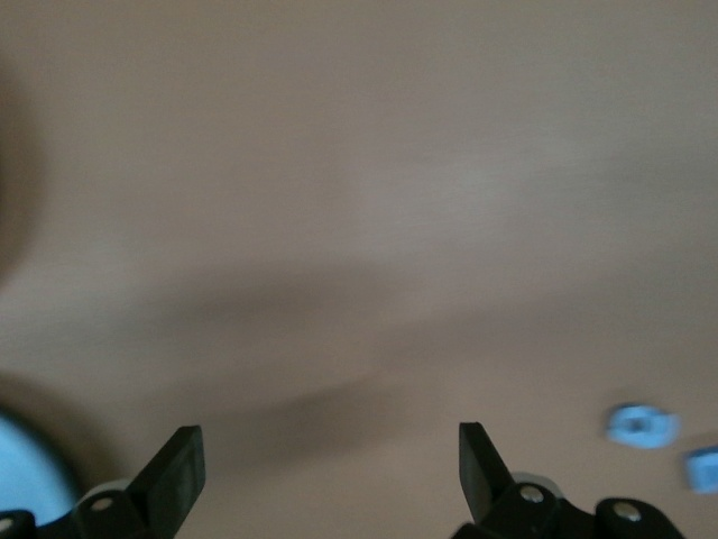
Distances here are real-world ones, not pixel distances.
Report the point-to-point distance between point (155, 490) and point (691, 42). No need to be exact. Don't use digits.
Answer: Thirty-five centimetres
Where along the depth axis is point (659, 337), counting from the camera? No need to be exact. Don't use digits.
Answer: Twenty-six centimetres
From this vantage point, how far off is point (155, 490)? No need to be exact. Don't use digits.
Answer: Eleven centimetres
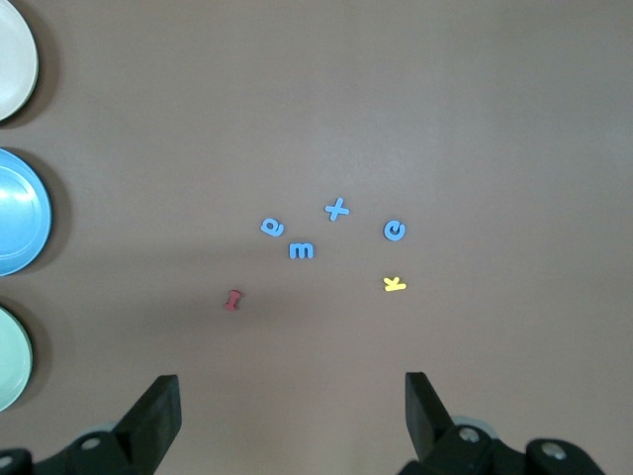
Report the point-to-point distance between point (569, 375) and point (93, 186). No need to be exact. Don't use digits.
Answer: Eighty-three centimetres
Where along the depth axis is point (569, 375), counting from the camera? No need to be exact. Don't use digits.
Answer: Sixty-three centimetres
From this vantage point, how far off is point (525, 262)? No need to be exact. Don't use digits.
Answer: Sixty-one centimetres
